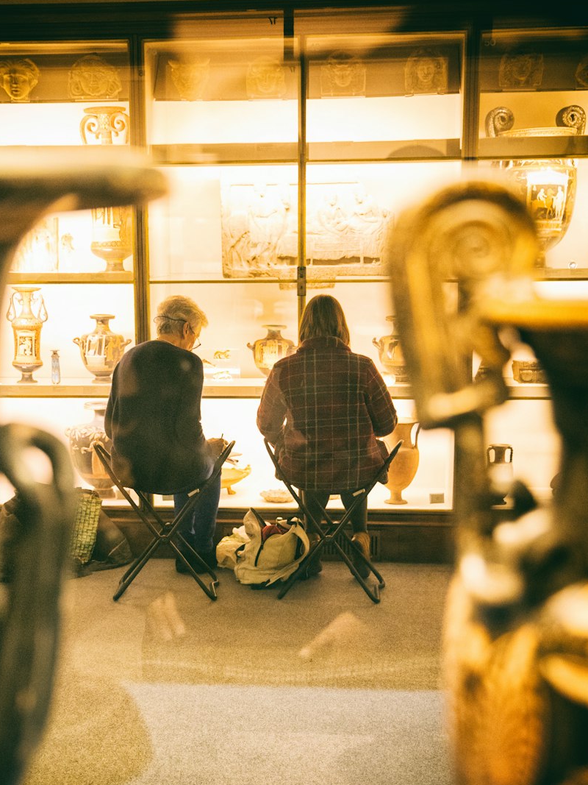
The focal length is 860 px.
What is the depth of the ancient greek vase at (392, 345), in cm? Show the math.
Endpoints: (387, 316), (404, 383)
Actual size ≈ 36.0 cm
Apparent size = √((404 − 387)² + (383 − 316)²) = 69 px
Depth = focal length × actual size ÷ apparent size = 860 × 36.0 ÷ 69 = 448.7 cm
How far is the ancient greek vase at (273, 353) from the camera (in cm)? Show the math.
Endpoints: (253, 357), (285, 327)
Actual size ≈ 22.6 cm
Apparent size = √((285 − 253)² + (357 − 327)²) = 44 px
Depth = focal length × actual size ÷ apparent size = 860 × 22.6 ÷ 44 = 441.7 cm
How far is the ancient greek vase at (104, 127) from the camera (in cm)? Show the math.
Endpoints: (80, 125), (128, 125)
Actual size ≈ 25.0 cm
Apparent size = 128 − 80 = 48 px
Depth = focal length × actual size ÷ apparent size = 860 × 25.0 ÷ 48 = 447.9 cm
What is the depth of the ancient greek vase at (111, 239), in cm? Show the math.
Endpoints: (110, 207), (111, 272)
Actual size ≈ 33.2 cm
Apparent size = √((111 − 110)² + (272 − 207)²) = 65 px
Depth = focal length × actual size ÷ apparent size = 860 × 33.2 ÷ 65 = 439.3 cm
